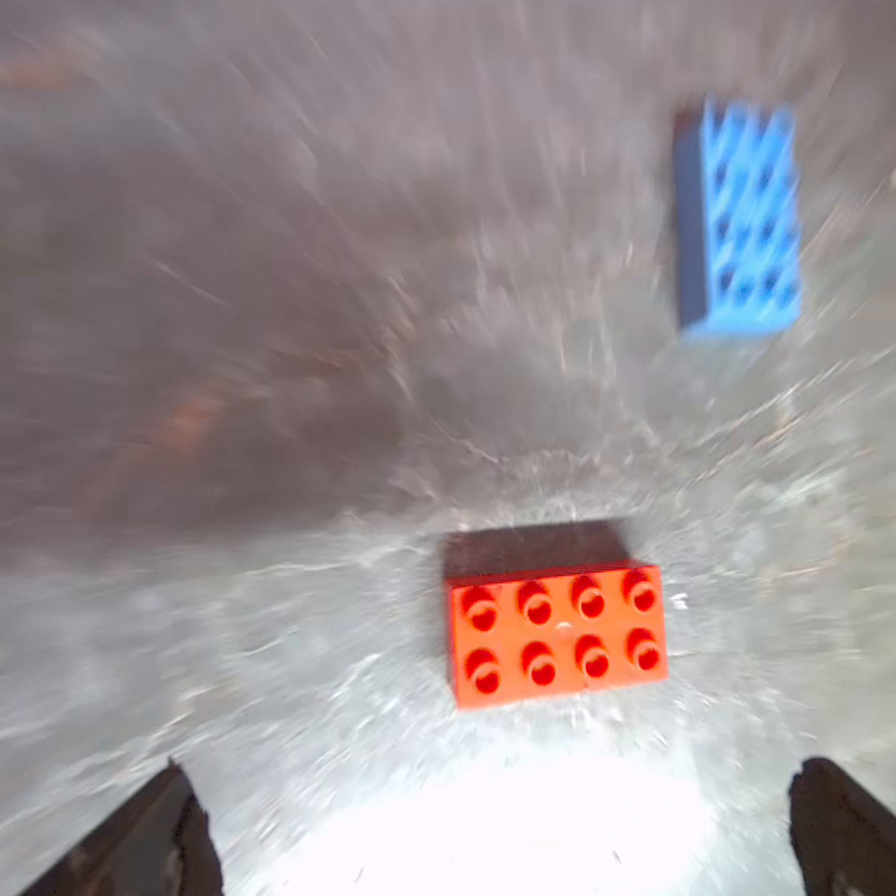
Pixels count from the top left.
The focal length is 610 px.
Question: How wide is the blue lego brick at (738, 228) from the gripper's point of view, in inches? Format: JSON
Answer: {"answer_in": 1.5}

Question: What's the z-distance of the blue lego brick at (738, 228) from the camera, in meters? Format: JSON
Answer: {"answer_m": 0.195}

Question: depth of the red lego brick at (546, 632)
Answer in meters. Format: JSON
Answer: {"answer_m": 0.175}

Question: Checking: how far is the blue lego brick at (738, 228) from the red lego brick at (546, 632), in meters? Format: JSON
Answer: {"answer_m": 0.134}

